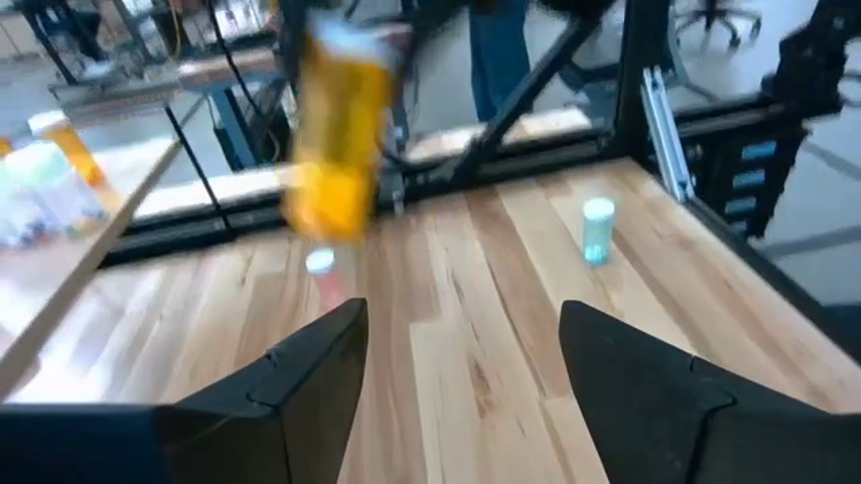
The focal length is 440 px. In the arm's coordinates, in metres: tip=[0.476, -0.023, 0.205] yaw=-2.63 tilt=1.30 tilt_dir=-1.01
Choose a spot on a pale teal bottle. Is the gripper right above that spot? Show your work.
Pale teal bottle: pixel (599, 209)
Going straight down, the gripper lands: below the image
Gap right in the image ≈ 0.115 m
Gap up in the image ≈ 0.259 m
Image right, in the arm's axes = (cos(yaw), sin(yaw)) = (cos(-2.63), sin(-2.63)) = (-0.872, -0.490)
Image up, in the arm's axes = (-sin(yaw), cos(yaw)) = (0.490, -0.872)
Move = gap right · image right + gap up · image up = 0.115 · (-0.872, -0.490) + 0.259 · (0.490, -0.872) = (0.027, -0.282) m
New position = tip + move = (0.476, -0.023) + (0.027, -0.282) = (0.503, -0.305) m
Distance to move = √(0.027² + (-0.282)²) = 0.283 m
Lined up (within 0.02 m)? 0.283 ≥ 0.02, so no
